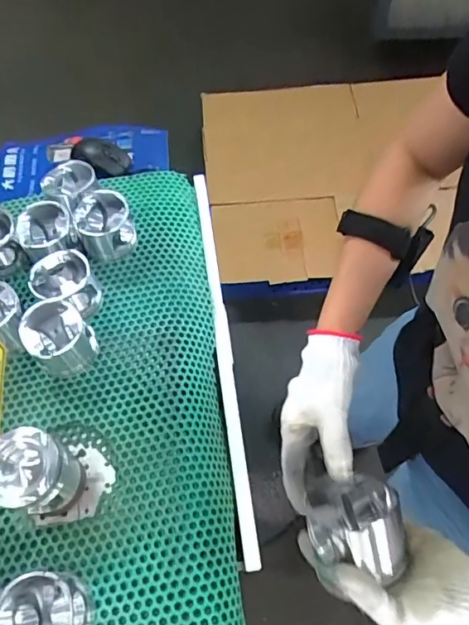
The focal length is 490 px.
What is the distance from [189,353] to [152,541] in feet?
0.777

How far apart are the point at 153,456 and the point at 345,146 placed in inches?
64.42

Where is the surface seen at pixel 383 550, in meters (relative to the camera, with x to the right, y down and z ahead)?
(0.118, 0.189, 0.390)

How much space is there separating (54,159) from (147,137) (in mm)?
169

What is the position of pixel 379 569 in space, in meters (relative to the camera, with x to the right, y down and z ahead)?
(0.116, 0.205, 0.391)

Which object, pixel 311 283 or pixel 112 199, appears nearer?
pixel 112 199

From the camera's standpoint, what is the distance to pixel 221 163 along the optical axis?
1718mm

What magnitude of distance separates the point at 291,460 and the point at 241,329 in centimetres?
103.1

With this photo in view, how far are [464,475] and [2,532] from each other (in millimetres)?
493

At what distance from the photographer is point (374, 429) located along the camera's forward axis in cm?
76.3

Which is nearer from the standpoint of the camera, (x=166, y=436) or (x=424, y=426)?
(x=424, y=426)

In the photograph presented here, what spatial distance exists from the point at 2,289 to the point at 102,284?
13.3 centimetres

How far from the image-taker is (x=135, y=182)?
0.820m

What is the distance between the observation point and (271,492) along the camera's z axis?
3.989 feet

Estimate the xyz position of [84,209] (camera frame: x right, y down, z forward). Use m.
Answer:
(-0.212, -0.147, 0.699)

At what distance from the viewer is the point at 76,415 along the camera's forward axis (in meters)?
0.614

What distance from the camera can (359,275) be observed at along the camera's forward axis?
1.551 feet

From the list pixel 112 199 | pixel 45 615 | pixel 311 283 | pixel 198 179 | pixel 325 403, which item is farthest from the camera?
pixel 311 283

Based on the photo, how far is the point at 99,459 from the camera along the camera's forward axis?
1.960 ft

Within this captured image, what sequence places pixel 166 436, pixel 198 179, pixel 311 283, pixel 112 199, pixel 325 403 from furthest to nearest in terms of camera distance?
pixel 311 283 → pixel 198 179 → pixel 112 199 → pixel 166 436 → pixel 325 403

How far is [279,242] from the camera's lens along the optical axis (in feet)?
4.667

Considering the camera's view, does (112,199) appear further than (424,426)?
Yes

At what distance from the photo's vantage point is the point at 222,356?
740 millimetres
